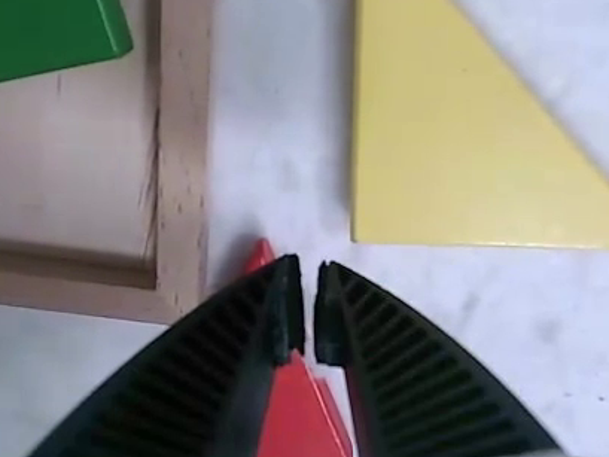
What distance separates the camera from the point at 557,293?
0.529 feet

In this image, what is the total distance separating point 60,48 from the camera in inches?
5.26

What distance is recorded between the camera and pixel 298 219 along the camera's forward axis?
158mm

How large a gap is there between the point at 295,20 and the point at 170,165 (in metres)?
0.04

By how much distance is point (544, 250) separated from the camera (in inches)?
6.16

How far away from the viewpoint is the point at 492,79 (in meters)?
0.13

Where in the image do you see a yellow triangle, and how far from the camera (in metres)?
(448,134), 0.137 metres

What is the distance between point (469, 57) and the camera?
130 mm

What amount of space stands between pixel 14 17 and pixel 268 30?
0.161 feet

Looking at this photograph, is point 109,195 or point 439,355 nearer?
point 439,355

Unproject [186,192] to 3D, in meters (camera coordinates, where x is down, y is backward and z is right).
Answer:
(-0.008, -0.147, -0.026)

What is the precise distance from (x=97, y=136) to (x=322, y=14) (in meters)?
0.06

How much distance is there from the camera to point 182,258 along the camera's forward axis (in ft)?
0.51

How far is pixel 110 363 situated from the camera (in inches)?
7.08

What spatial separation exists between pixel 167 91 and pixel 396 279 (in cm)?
6.9

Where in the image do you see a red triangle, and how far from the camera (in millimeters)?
[294, 424], 173 millimeters

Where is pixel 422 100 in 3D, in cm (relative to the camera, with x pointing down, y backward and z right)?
(-2.6, -13.4, 2.4)

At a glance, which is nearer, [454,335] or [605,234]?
[605,234]

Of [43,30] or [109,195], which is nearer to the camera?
[43,30]
